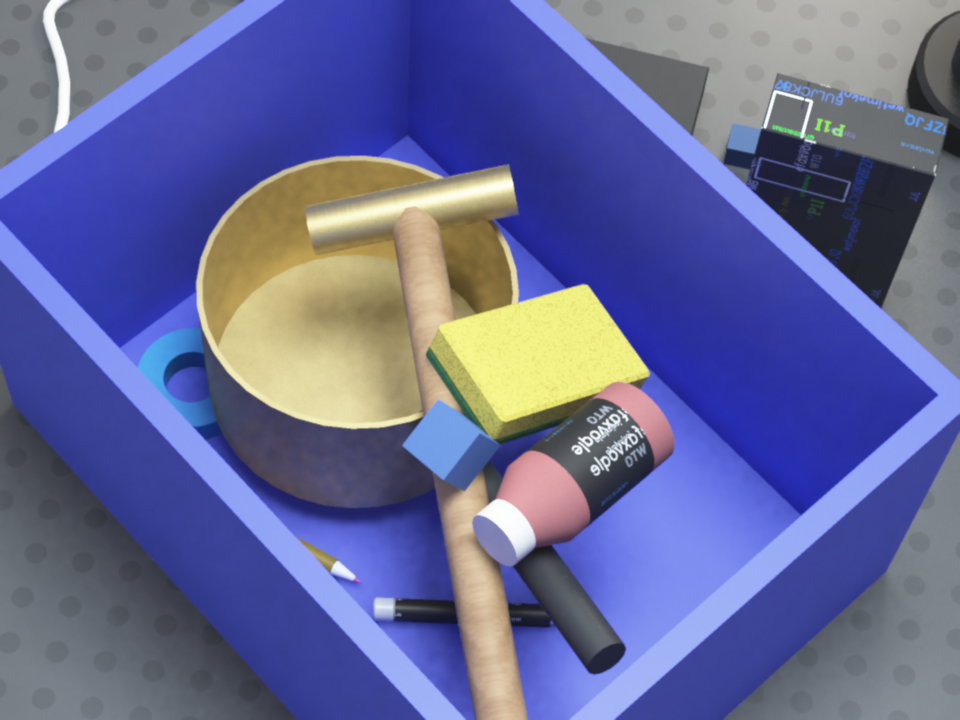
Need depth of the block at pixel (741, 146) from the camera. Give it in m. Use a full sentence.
The range from the camera to the block at pixel (741, 146) is 1.40 m.
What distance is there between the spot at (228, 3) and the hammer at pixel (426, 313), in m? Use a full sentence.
The segment joining the spot at (228, 3) and the hammer at pixel (426, 313) has a length of 0.35 m.
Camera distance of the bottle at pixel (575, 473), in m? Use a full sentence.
Seen from the camera, the bottle at pixel (575, 473) lies at a depth of 1.12 m.
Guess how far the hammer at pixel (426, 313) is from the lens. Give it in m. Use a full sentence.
By my estimate, the hammer at pixel (426, 313) is 1.20 m from the camera.
